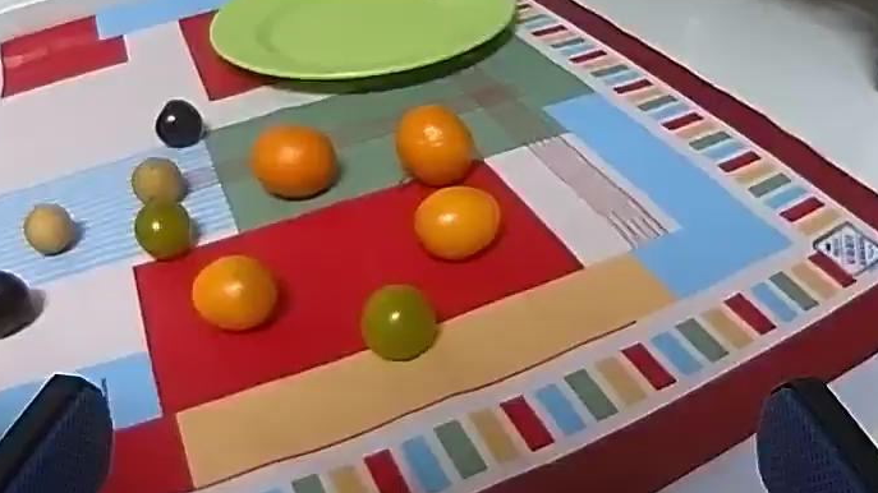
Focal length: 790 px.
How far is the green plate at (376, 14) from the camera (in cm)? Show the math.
Real size ≈ 21.8 cm
Edges: (211, 33), (513, 3)
Apparent size = √((513 - 211)² + (33 - 3)²) = 303 px
Depth = focal length × real size / apparent size = 790 × 21.8 / 303 = 56.8 cm
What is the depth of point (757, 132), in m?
0.428
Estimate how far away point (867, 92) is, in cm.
46.0
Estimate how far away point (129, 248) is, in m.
0.373
